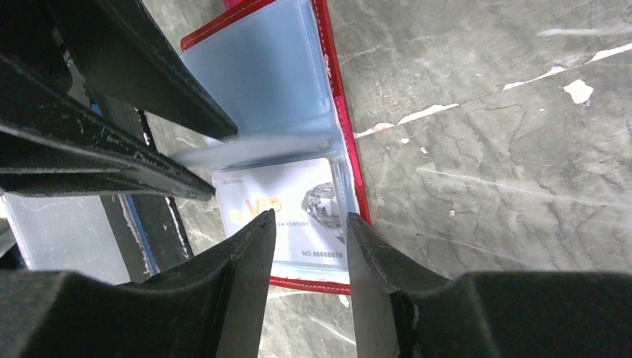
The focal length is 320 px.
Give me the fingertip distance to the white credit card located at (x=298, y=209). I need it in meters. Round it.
0.02 m
